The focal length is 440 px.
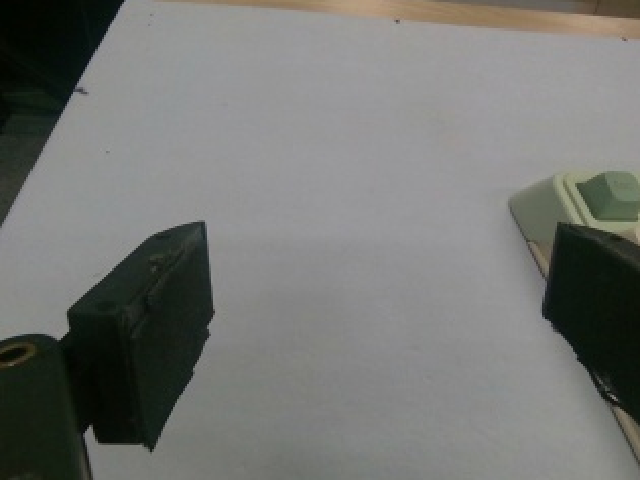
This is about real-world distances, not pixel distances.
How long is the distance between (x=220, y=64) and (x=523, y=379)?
23.5cm

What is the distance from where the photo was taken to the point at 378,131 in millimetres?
241

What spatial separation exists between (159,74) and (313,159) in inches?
4.34

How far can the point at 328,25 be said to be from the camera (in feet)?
1.046

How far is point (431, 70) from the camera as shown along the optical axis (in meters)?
0.292

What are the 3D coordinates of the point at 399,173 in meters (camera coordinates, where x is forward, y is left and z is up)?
(0.219, -0.040, 0.033)

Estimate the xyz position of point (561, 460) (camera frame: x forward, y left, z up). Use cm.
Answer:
(13.7, -7.7, -7.0)

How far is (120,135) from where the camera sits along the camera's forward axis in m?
0.217

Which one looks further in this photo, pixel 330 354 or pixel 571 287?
pixel 330 354

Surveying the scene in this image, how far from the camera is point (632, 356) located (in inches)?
2.94

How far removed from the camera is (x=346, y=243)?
0.614 feet

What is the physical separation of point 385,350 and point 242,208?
0.086 metres

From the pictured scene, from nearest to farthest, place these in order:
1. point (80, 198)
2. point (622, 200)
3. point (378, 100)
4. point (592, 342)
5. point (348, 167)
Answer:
point (592, 342) < point (622, 200) < point (80, 198) < point (348, 167) < point (378, 100)

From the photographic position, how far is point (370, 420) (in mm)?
140

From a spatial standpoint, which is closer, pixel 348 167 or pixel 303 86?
pixel 348 167

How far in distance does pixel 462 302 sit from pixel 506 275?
1.06 inches

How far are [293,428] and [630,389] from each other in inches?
3.68

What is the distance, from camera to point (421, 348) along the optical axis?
15.8 cm

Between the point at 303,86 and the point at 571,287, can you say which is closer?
the point at 571,287

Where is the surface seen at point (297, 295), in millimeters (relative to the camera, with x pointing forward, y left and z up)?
(168, 8, -21)

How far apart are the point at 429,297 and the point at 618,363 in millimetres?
96

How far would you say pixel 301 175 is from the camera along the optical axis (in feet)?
0.693

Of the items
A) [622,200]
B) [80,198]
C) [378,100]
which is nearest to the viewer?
[622,200]
